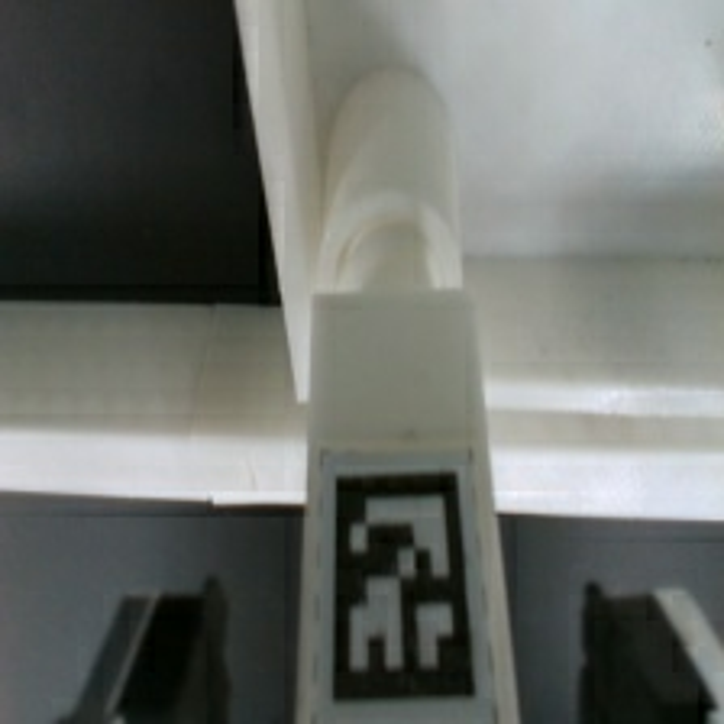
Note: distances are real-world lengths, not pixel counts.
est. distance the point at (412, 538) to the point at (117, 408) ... 0.105 metres
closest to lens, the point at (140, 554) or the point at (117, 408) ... The point at (117, 408)
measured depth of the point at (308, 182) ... 0.122 metres
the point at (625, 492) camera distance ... 0.147 metres
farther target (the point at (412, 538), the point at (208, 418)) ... The point at (208, 418)
